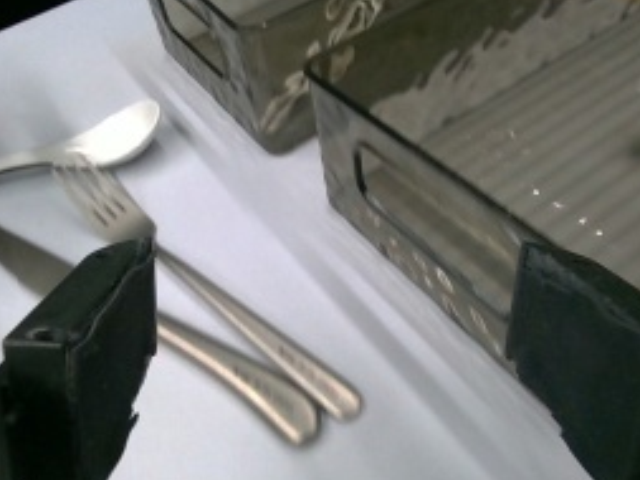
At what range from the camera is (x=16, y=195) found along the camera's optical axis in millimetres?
302

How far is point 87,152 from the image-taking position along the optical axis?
30.3 centimetres

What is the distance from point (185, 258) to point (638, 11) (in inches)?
11.87

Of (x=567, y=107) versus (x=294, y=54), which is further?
(x=567, y=107)

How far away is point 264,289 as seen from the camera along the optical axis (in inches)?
9.47

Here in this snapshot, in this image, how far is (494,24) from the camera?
0.883ft

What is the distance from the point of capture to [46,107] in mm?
354

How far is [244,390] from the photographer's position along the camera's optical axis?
21.1 cm

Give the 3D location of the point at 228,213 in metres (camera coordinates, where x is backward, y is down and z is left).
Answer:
(-0.272, -0.013, 0.046)

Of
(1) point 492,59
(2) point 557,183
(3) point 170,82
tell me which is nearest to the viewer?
(2) point 557,183

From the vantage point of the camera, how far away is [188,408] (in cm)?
21.0

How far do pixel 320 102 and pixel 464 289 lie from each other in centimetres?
8.8

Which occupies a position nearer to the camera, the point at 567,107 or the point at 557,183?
the point at 557,183

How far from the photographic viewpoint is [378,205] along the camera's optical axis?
0.221m

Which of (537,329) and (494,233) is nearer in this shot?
(537,329)

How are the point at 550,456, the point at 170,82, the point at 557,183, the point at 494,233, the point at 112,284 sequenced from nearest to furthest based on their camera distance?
the point at 112,284 → the point at 494,233 → the point at 550,456 → the point at 557,183 → the point at 170,82

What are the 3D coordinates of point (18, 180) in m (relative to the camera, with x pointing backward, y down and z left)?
(-0.310, -0.035, 0.178)

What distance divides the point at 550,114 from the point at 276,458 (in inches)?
8.47

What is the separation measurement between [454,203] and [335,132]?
0.217 feet

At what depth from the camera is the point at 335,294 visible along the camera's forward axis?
0.769 feet

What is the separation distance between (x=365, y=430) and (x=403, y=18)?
164 millimetres

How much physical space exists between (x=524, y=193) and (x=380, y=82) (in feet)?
0.273

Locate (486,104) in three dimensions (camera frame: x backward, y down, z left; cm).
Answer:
(-30.0, -7.2, -8.8)
